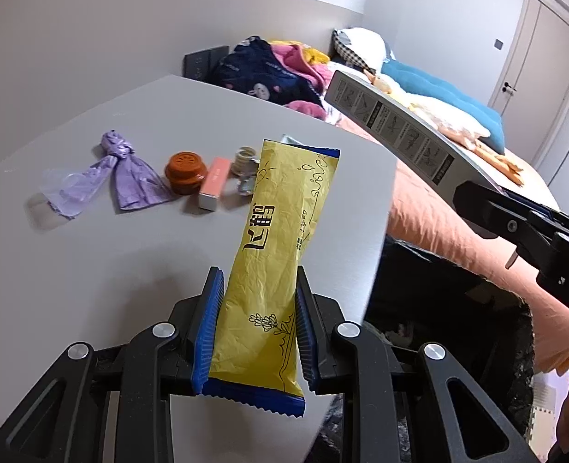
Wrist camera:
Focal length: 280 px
The estimated distance from the knotted purple plastic bag at (118, 178) to the grey table at (26, 289) is 6.2 in.
Seen from the camera, the grey table at (26, 289) lies at a depth of 6.6 in.
Relative to the camera, the spot at pixel (104, 223) sits at a depth of 9.3 in.
The small pink box at (215, 183) appears at a camera distance of 11.0 in.
Between the yellow snack wrapper at (279, 243) and the knotted purple plastic bag at (118, 178), the one more in the foreground is the yellow snack wrapper.
Between the orange round cap at (185, 166) and the small pink box at (215, 183), the distance is 1.4 in.
